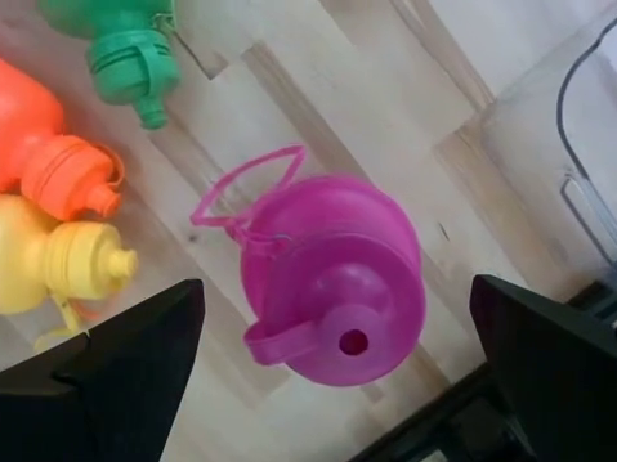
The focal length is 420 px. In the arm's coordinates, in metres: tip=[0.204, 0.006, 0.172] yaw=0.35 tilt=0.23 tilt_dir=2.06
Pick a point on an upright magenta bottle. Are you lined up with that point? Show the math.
Upright magenta bottle: pixel (336, 290)
Going straight down, the gripper lands at: (349, 302)
Offset right in the image ≈ -0.003 m
Offset up in the image ≈ 0.003 m
Image right, in the arm's axes = (cos(yaw), sin(yaw)) = (cos(0.35), sin(0.35)) = (0.939, 0.343)
Image up, in the arm's axes = (-sin(yaw), cos(yaw)) = (-0.343, 0.939)
Move = offset right × image right + offset up × image up = -0.003 × (0.939, 0.343) + 0.003 × (-0.343, 0.939) = (-0.004, 0.002) m
New position = tip + move = (0.204, 0.006) + (-0.004, 0.002) = (0.200, 0.008) m
Distance to move = √((-0.004)² + 0.002²) = 0.004 m
Lined up (within 0.02 m)? 0.004 < 0.02, so yes
